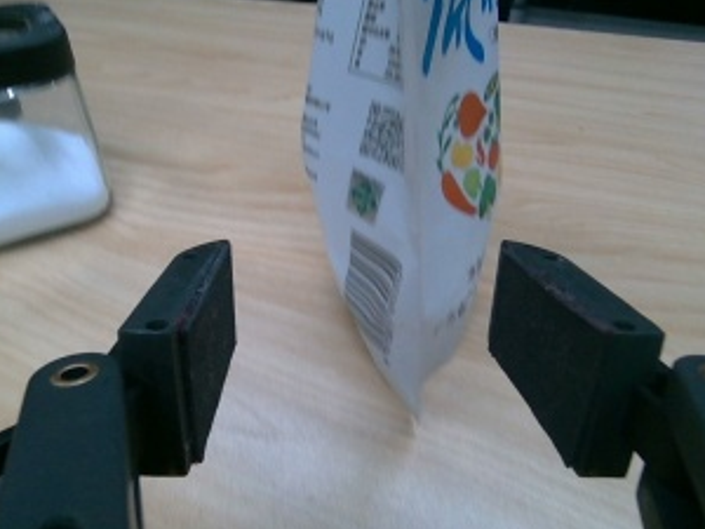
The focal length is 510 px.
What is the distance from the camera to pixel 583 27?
58.64 inches

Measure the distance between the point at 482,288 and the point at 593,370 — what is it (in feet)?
0.427

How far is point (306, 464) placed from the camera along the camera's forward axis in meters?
0.144

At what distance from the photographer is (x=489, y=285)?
0.204m

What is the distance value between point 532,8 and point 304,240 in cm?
154.8

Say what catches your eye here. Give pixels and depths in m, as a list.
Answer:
- pouch (410,156): 0.124 m

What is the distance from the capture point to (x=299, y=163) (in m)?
0.277

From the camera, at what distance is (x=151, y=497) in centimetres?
13.5

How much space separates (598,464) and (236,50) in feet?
1.390

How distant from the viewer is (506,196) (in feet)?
0.837

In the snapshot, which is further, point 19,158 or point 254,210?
point 254,210

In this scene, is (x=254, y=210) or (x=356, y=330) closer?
(x=356, y=330)

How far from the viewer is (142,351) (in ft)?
0.226

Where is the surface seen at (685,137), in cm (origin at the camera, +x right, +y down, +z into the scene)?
(19.5, -7.5, 31.0)

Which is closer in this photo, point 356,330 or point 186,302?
point 186,302

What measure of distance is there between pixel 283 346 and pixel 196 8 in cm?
48.1

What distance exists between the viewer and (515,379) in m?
0.097

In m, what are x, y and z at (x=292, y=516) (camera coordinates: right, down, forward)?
(-0.016, 0.066, 0.133)
